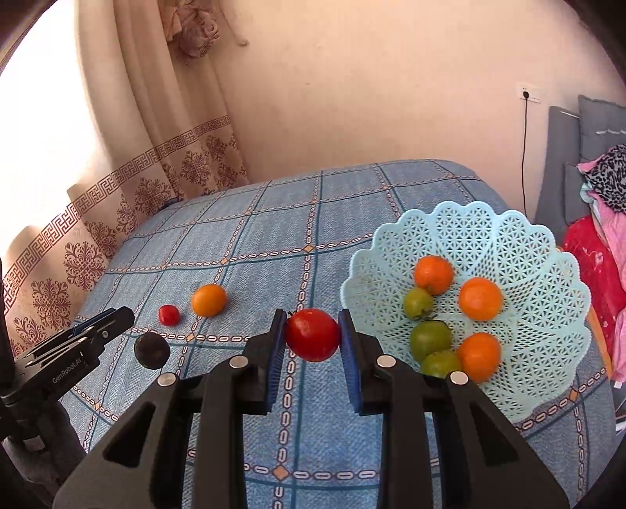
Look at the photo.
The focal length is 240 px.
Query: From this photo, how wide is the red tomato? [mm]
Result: 28 millimeters
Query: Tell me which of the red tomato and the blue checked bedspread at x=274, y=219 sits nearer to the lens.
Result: the red tomato
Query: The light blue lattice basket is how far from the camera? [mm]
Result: 185 millimeters
